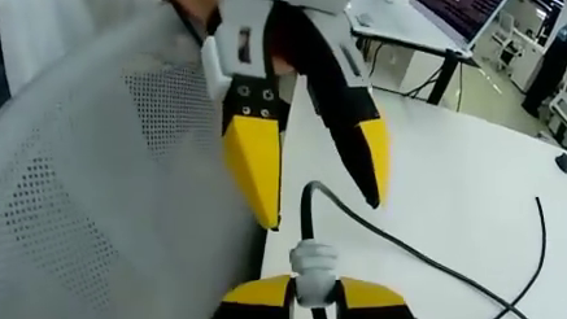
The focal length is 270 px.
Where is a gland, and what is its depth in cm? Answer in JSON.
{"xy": [314, 265], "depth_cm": 11.9}
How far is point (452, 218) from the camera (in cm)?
37.0
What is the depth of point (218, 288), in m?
0.24
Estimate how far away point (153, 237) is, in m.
0.17
